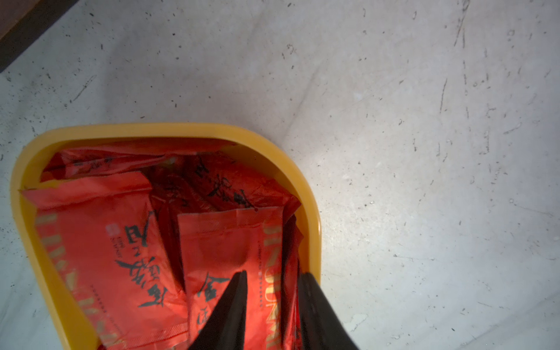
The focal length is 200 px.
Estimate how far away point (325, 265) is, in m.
0.168
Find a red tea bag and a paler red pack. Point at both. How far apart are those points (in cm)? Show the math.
Red tea bag: at (121, 156), depth ≈ 9.4 cm
Paler red pack: at (96, 225), depth ≈ 9.3 cm
Gap across the image ≈ 3.3 cm
Depth gap = 9.4 - 9.3 = 0.1 cm
Distance = sqrt(gap across the image^2 + depth gap^2) = sqrt(3.3^2 + 0.1^2) = 3.3 cm
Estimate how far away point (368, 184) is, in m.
0.147
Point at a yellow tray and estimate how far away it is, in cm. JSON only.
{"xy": [53, 142], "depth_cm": 9.1}
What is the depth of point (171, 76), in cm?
14.3
